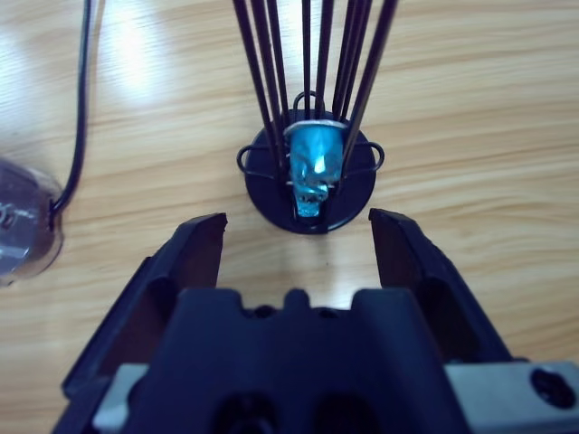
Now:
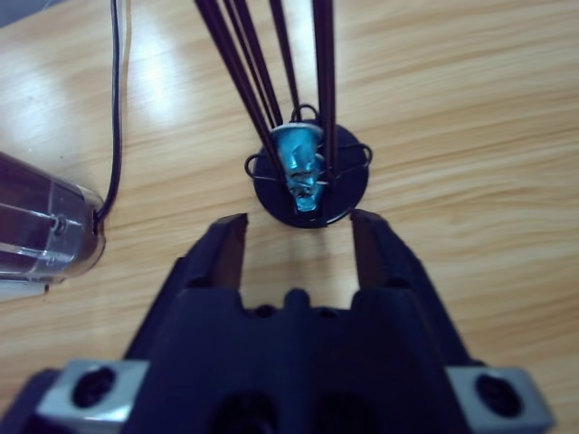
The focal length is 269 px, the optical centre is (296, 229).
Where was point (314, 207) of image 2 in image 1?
[317, 212]
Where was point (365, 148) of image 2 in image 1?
[373, 148]
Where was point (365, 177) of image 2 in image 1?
[372, 181]
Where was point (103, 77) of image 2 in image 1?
[69, 41]
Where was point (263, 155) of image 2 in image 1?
[259, 147]
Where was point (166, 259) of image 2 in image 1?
[135, 262]
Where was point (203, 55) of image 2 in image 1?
[189, 24]
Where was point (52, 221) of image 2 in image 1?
[0, 212]
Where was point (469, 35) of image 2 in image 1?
[486, 33]
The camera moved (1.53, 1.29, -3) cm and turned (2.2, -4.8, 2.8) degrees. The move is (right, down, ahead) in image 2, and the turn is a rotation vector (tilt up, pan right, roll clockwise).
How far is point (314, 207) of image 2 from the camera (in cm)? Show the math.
In image 1: (317, 212)
Lens distortion: small
Corrected for the turn = (317, 212) rotated by (-2.2, 4.8, -2.8) degrees = (339, 221)
Disparity in x = 339 − 314 = 25 px
Pixels from centre = 339 − 296 = 43 px
Depth = (focal length × move right − pixels from centre × move ahead) / disparity = (269 × 1.53 − 43 × (-3)) / 25 = (411.57 − (-129)) / 25 = 540.57 / 25 = 21.6 cm
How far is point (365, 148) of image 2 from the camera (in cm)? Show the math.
In image 1: (373, 148)
Lens distortion: small
Corrected for the turn = (373, 148) rotated by (-2.2, 4.8, -2.8) degrees = (393, 153)
Disparity in x = 393 − 365 = 28 px
Pixels from centre = 393 − 296 = 97 px
Depth = (focal length × move right − pixels from centre × move ahead) / disparity = (269 × 1.53 − 97 × (-3)) / 28 = (411.57 − (-291)) / 28 = 702.57 / 28 = 25.1 cm
